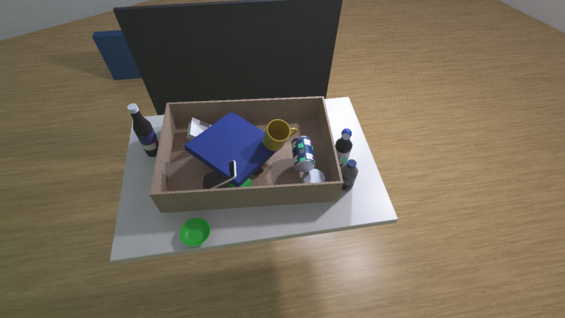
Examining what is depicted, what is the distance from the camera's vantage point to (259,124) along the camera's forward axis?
1.30 metres

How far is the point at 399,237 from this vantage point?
5.994 feet

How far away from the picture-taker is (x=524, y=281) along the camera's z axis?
1.69 metres

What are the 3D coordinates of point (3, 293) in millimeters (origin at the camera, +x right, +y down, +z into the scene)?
(-1416, 682, 1613)

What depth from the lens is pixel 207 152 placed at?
42.10 inches

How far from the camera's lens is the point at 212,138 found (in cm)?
111.4

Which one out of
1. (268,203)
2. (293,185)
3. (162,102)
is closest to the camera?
(293,185)

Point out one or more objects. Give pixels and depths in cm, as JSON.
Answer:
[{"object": "box", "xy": [231, 147], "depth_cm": 110.1}, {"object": "bowl", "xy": [194, 231], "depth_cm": 101.6}, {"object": "bottle", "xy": [144, 131], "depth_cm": 108.6}, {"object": "can", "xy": [303, 154], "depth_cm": 107.3}]

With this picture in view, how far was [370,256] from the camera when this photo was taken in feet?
5.76

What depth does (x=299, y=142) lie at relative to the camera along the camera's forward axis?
1100 mm

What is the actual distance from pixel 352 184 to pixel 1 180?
2213 millimetres

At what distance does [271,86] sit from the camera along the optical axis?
169.8 cm

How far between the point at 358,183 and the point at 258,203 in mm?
370

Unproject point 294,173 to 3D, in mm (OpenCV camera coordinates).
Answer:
(44, 54, 1157)

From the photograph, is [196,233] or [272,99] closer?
[196,233]

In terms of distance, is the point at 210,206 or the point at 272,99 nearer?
the point at 210,206

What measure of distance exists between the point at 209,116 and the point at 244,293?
3.098 feet

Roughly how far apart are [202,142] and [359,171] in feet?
1.89
